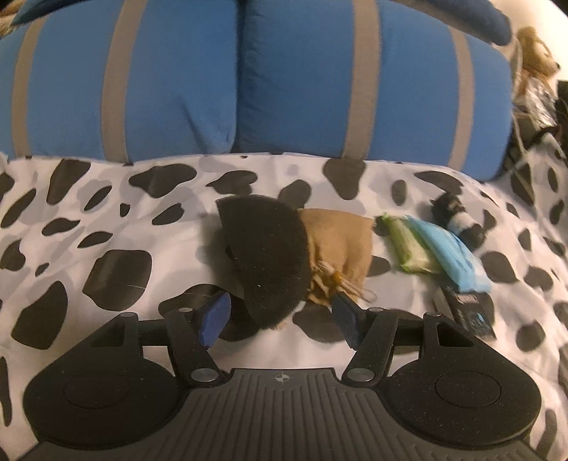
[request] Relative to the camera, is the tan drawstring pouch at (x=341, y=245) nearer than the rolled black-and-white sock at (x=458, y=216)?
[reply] yes
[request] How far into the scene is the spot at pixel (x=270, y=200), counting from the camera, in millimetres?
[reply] 241 mm
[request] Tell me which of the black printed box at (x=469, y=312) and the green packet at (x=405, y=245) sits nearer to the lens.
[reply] the black printed box
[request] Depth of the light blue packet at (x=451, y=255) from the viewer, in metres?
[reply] 0.247 m
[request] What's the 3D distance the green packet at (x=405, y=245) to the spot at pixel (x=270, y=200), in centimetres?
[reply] 16.2 cm
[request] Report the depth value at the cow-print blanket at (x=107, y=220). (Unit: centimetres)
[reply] 29.0 cm
